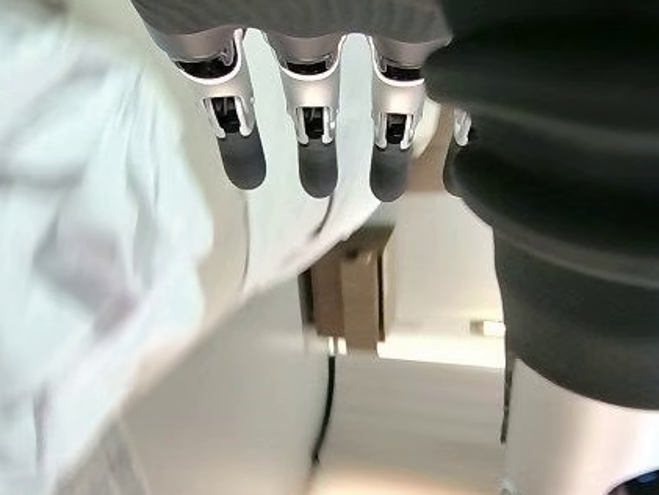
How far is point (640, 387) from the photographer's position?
67 mm

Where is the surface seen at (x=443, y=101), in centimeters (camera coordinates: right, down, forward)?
(1.6, -2.0, 6.9)

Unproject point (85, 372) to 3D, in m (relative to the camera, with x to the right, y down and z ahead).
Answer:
(-0.143, 0.073, 0.283)

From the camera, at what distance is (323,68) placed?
0.131 m

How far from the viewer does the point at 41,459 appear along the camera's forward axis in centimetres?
27.4

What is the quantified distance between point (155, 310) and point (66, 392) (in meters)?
0.073

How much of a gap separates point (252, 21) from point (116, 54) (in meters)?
0.283

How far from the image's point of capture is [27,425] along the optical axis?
267mm

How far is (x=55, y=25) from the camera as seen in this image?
0.936ft

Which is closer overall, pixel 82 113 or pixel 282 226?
pixel 82 113

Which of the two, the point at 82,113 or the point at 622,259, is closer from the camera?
the point at 622,259

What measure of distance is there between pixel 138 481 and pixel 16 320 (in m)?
0.966

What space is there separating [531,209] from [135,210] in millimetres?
261

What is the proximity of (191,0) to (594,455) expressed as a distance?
0.101m

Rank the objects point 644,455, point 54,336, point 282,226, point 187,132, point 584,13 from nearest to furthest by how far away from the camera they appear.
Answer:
point 584,13 → point 644,455 → point 54,336 → point 187,132 → point 282,226

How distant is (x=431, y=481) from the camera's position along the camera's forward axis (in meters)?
2.155

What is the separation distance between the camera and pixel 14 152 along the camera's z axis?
25.6 cm

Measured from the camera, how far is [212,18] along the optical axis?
0.085m

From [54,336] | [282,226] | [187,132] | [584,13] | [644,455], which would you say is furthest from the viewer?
[282,226]

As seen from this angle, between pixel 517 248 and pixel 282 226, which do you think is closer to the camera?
pixel 517 248

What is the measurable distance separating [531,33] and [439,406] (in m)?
2.397

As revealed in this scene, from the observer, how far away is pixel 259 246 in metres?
0.607

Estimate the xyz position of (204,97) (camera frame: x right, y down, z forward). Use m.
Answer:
(-0.032, -0.038, 0.130)
